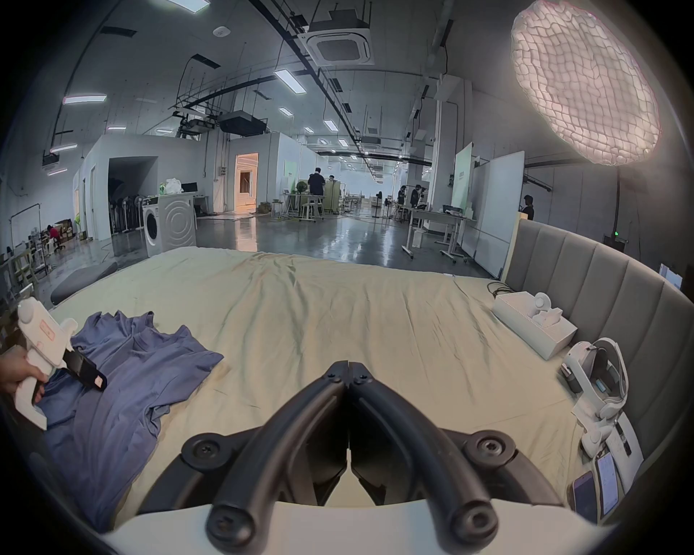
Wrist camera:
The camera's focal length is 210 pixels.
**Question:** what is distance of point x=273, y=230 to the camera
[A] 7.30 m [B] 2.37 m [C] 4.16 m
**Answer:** [C] 4.16 m

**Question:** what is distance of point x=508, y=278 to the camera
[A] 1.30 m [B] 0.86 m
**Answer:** [B] 0.86 m

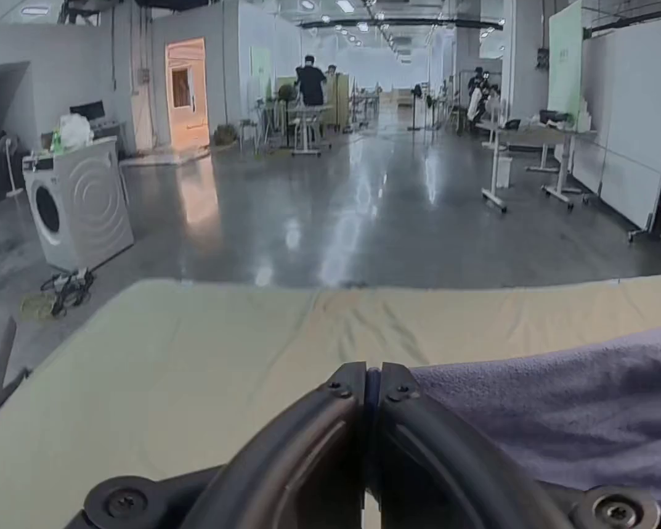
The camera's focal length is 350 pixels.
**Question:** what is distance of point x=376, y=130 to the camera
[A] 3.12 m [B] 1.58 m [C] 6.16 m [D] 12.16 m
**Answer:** [C] 6.16 m

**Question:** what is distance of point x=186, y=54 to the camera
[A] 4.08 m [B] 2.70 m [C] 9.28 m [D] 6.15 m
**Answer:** [D] 6.15 m

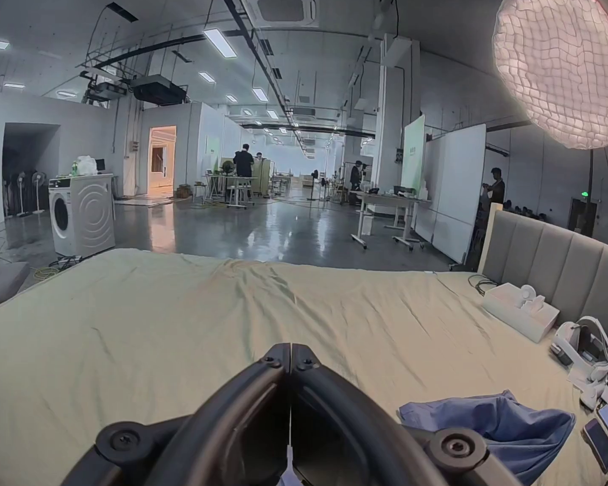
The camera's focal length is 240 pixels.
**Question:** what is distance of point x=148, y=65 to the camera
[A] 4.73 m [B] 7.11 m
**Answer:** [A] 4.73 m

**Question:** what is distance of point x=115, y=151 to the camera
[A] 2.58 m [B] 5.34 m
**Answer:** [B] 5.34 m

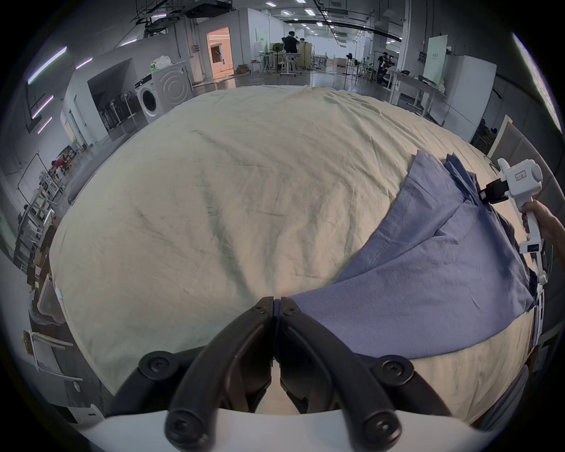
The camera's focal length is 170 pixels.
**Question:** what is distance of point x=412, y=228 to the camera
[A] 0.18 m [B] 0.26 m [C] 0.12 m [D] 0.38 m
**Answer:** [A] 0.18 m

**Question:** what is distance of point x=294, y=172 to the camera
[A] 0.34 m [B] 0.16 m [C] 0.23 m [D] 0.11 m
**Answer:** [C] 0.23 m

